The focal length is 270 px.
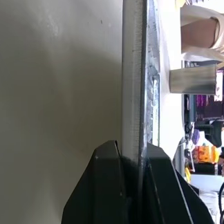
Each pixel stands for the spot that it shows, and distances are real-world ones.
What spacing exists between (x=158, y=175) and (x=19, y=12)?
2.91 inches

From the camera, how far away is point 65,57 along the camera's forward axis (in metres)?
0.121

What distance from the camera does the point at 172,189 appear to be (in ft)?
0.211

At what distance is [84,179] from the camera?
0.071 meters

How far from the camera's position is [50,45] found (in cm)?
11.3

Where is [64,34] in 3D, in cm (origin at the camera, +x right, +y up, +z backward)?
(-2.1, 3.4, -12.2)

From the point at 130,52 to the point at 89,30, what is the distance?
2.74 inches

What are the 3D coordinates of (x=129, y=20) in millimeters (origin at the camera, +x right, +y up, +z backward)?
(5, 27, -81)

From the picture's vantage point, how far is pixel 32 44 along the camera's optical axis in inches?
4.02

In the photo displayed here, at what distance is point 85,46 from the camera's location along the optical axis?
0.449 feet

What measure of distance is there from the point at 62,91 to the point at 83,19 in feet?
0.140

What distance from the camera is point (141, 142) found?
74 mm

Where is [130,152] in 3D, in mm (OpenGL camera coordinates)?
(5, -11, -73)

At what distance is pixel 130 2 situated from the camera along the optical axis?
8.3cm

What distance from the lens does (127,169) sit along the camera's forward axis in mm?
72
